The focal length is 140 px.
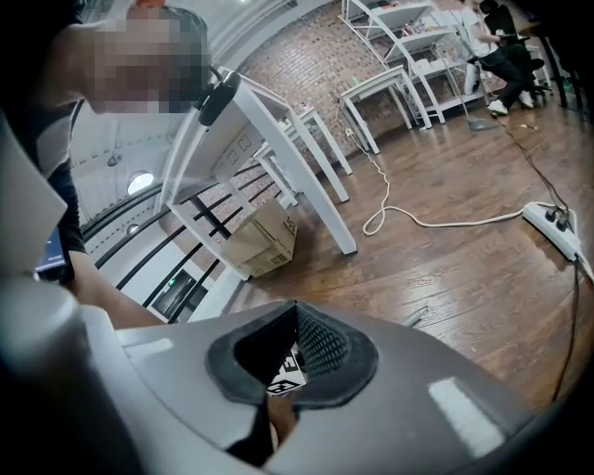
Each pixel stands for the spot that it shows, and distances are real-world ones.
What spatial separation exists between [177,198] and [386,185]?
4.032ft

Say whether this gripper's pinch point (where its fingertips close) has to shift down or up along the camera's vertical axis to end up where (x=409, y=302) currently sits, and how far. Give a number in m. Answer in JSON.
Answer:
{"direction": "down", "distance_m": 0.111}

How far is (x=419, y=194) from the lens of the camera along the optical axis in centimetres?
49.4

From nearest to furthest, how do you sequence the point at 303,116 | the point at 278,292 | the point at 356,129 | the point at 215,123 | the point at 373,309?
the point at 373,309 → the point at 215,123 → the point at 278,292 → the point at 303,116 → the point at 356,129

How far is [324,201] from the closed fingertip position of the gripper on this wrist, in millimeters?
371

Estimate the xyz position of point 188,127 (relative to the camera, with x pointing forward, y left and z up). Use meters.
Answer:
(0.343, 0.373, 0.367)

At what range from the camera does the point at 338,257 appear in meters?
0.556

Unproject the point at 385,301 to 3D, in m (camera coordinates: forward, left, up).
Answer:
(0.306, -0.227, -0.173)

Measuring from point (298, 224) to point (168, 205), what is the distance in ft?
3.018

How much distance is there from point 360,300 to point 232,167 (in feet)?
3.187

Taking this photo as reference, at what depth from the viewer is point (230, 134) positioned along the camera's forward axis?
58.7cm

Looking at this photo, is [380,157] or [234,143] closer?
[234,143]

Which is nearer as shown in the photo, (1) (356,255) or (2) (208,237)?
(1) (356,255)

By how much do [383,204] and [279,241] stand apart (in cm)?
56.0

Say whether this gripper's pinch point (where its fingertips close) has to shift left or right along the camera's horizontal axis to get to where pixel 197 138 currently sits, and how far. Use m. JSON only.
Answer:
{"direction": "left", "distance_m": 0.358}

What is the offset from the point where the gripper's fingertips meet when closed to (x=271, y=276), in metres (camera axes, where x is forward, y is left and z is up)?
(0.656, 0.136, -0.189)

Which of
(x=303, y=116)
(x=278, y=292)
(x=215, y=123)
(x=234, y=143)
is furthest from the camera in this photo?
(x=303, y=116)

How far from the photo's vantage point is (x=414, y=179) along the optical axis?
590 millimetres

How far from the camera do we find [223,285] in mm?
920

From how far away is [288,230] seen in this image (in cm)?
90.8

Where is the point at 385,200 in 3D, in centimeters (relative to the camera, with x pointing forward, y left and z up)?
(62.7, -44.2, 16.4)

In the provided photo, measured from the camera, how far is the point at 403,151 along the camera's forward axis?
3.077 ft

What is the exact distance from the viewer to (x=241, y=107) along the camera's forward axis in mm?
307

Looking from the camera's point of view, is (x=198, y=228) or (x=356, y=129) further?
(x=356, y=129)

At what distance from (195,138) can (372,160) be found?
1497 mm

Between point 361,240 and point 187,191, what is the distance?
998mm

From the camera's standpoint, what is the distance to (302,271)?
2.076 ft
